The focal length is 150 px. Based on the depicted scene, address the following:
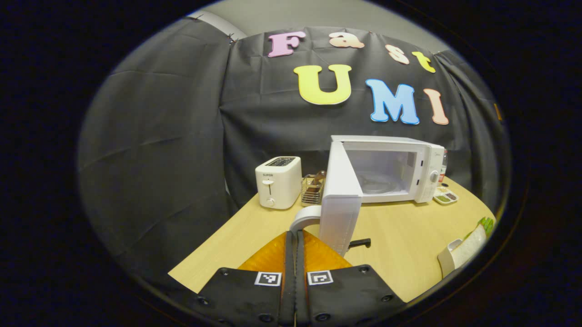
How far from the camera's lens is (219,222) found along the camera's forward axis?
0.793 metres

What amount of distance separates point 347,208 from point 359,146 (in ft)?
1.178

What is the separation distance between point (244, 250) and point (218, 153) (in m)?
0.692

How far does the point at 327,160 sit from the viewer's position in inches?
31.50

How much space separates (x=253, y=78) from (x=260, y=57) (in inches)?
8.78

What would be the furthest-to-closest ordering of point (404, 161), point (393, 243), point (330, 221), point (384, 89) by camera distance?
point (384, 89) → point (404, 161) → point (393, 243) → point (330, 221)

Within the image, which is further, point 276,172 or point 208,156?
point 208,156

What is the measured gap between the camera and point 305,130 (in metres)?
0.779

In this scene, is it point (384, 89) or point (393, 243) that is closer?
point (393, 243)

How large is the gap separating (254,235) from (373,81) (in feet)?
3.426

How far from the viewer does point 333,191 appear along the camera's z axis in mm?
107

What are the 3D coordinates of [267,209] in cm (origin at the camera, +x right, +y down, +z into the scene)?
(-9.8, 19.6, 54.3)

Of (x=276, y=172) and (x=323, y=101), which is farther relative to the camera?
(x=323, y=101)

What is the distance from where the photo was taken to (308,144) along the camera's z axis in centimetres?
79.4

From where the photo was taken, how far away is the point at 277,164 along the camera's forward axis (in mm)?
606

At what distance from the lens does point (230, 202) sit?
96.5cm

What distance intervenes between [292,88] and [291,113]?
7.16 inches

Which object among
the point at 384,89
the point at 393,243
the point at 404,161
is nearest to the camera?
the point at 393,243

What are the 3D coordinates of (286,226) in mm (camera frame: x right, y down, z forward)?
(-18, 222, 431)

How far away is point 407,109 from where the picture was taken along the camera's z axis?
2.056ft

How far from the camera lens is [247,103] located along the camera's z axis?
785 mm

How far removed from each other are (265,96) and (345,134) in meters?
0.526

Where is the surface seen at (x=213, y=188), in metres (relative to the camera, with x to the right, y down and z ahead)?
(-0.475, 0.156, 0.771)
